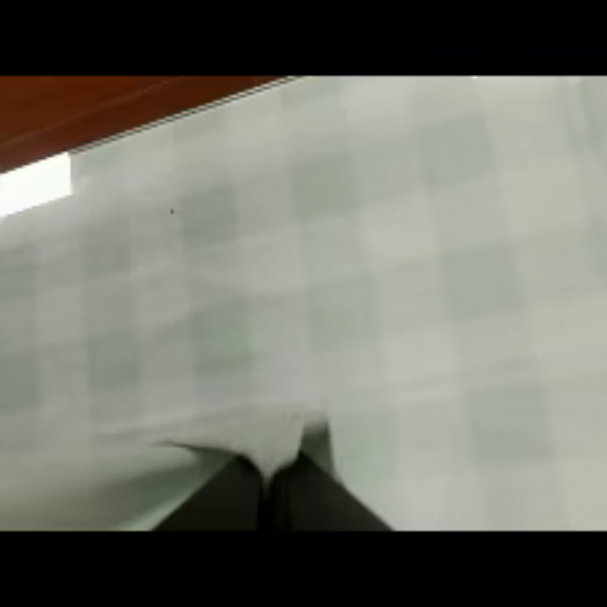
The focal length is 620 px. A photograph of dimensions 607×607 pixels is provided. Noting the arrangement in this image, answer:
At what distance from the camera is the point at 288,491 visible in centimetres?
16.0

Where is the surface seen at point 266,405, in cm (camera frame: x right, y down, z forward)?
(0.2, 4.0, 37.3)

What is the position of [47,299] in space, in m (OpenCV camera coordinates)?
(-0.152, -0.028, 0.439)

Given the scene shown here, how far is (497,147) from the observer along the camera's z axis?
1.185 ft

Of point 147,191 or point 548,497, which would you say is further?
point 147,191

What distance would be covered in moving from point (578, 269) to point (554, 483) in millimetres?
114

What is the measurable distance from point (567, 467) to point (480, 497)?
0.045 metres

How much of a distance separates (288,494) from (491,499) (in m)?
0.204

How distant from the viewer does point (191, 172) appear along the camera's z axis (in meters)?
0.427

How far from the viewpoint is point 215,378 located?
0.387 m

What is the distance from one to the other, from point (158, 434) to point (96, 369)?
6.5 cm

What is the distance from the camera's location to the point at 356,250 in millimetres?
374

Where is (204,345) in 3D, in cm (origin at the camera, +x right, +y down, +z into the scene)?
(-3.7, 0.4, 39.4)

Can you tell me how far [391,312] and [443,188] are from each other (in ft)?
0.264

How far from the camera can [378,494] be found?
34.3 cm

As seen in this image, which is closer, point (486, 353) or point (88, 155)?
point (486, 353)

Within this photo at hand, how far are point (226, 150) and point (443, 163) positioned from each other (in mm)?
144

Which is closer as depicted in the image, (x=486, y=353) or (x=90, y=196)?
(x=486, y=353)

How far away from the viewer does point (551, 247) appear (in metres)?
0.340

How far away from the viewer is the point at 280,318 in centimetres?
38.1

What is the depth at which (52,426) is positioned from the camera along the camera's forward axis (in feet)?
1.366
